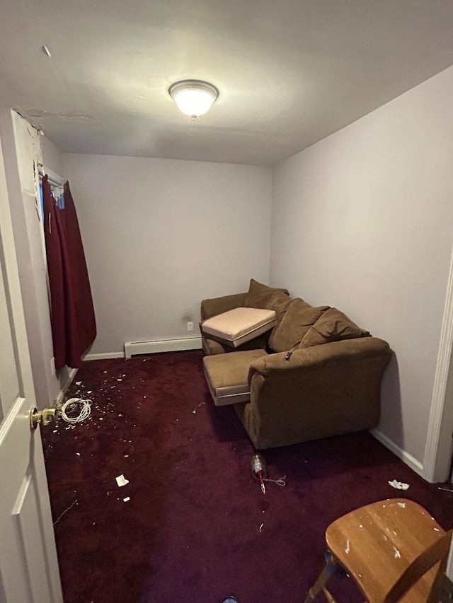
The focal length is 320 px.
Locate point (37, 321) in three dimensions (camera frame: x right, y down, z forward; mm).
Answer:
(-1456, 152, 2494)

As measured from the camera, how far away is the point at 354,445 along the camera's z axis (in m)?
2.29

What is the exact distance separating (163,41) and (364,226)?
1.69 meters

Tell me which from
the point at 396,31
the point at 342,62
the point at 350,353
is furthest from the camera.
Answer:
the point at 350,353

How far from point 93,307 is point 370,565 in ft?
11.1

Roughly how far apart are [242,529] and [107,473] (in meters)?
0.94

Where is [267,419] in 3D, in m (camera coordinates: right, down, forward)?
(0.26, 0.75, 2.05)

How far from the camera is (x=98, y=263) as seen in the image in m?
3.68

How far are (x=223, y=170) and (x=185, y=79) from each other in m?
2.09

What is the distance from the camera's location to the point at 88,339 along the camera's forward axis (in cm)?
350

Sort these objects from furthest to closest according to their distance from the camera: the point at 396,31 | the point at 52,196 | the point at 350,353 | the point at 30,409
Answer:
the point at 52,196 > the point at 350,353 > the point at 396,31 > the point at 30,409

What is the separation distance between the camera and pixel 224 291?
13.5 ft

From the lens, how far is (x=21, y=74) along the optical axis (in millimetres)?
1741

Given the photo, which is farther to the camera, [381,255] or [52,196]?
[52,196]

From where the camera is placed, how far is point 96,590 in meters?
1.38

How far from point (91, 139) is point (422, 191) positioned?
2.68 metres

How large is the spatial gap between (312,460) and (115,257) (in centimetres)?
288

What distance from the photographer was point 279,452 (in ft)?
7.25

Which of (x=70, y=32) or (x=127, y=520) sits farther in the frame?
(x=127, y=520)

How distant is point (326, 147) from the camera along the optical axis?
2787 millimetres

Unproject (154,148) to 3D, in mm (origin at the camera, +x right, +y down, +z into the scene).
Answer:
(-707, -1511, 3189)

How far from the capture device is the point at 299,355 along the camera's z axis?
2039 mm

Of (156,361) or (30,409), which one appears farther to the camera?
(156,361)
